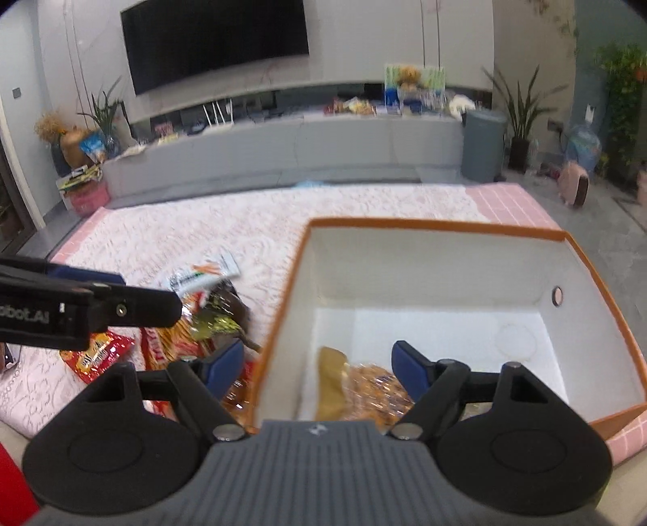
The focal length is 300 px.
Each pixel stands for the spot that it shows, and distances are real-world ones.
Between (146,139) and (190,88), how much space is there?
516 mm

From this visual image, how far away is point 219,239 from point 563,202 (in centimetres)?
186.4

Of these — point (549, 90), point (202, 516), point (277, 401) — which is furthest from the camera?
point (549, 90)

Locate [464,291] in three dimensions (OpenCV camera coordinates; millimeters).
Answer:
(171, 20, 329)

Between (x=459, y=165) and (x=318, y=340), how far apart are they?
5.718 ft

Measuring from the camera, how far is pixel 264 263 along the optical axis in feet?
1.48

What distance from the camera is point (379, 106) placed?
166.2 centimetres

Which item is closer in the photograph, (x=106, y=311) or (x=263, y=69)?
(x=106, y=311)

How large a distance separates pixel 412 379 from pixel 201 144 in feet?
6.32

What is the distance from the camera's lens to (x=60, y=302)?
82 millimetres

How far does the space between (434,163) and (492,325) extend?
5.276 feet

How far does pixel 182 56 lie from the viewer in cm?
140.4

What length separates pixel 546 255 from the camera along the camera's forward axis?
0.28 meters

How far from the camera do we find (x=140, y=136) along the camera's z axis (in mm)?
1879

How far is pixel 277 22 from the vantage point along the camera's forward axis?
1.29 m

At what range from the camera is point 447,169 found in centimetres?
166.2

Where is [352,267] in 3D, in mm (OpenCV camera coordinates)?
(37, -7, 332)

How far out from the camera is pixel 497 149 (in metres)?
1.36

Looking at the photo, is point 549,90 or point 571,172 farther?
point 549,90

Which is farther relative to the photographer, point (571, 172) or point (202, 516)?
point (571, 172)

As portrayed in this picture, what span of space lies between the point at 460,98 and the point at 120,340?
6.444 ft

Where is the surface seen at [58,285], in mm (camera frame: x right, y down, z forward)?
(-99, 4, 84)

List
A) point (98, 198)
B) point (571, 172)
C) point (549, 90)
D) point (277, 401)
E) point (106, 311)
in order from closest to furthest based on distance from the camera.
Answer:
point (106, 311) < point (277, 401) < point (571, 172) < point (549, 90) < point (98, 198)
